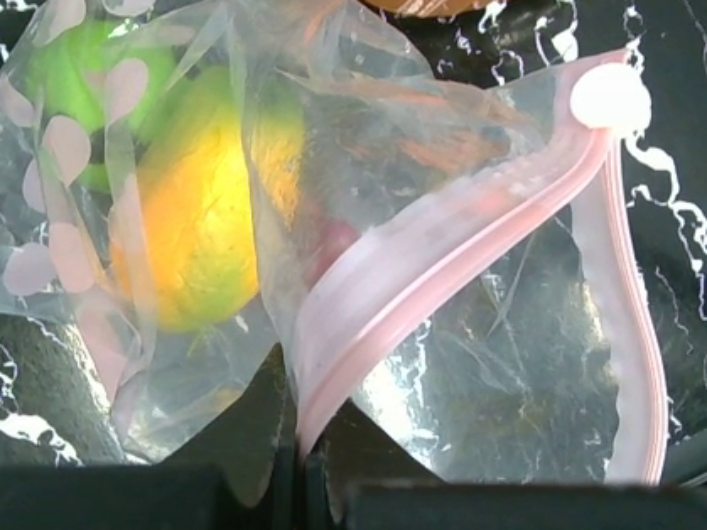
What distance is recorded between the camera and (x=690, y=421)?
1.385ft

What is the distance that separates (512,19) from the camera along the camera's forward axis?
0.377 meters

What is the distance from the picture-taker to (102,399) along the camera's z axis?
0.345 meters

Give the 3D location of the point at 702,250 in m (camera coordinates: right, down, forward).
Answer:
(0.213, -0.009, 0.414)

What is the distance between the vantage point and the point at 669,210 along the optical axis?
1.336 feet

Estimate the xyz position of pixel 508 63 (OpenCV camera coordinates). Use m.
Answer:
(0.087, -0.114, 0.379)

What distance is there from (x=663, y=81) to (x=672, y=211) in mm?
77

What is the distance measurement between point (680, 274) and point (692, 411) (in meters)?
0.087

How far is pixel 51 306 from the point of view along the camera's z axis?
12.71 inches

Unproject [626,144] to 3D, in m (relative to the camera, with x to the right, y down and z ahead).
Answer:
(0.161, -0.071, 0.398)

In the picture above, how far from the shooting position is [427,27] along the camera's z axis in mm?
367

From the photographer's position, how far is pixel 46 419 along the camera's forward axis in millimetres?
340

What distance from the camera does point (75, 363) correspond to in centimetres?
34.0

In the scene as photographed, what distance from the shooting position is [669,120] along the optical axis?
1.320 feet
